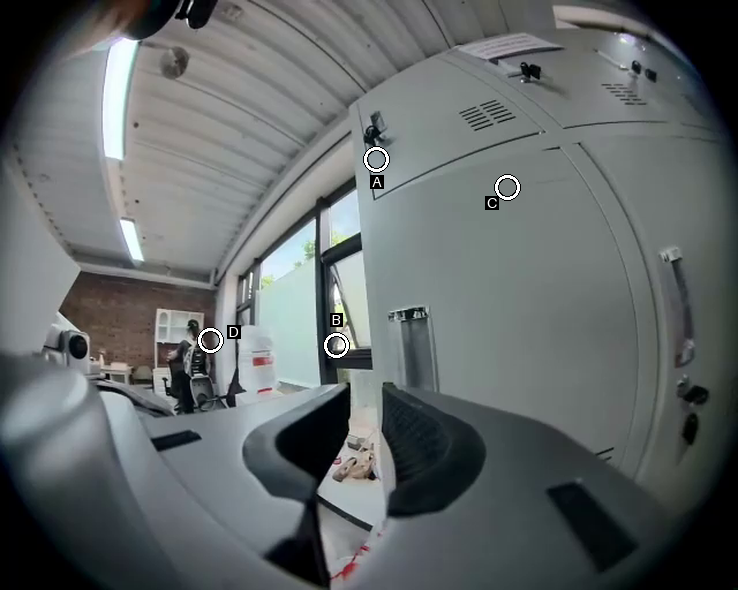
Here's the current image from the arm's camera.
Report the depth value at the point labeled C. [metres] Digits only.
0.13

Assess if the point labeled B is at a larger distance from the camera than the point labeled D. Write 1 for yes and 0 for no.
0

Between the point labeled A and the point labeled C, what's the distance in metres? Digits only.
0.22

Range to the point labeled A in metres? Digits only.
0.26

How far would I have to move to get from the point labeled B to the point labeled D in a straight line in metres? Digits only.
3.28

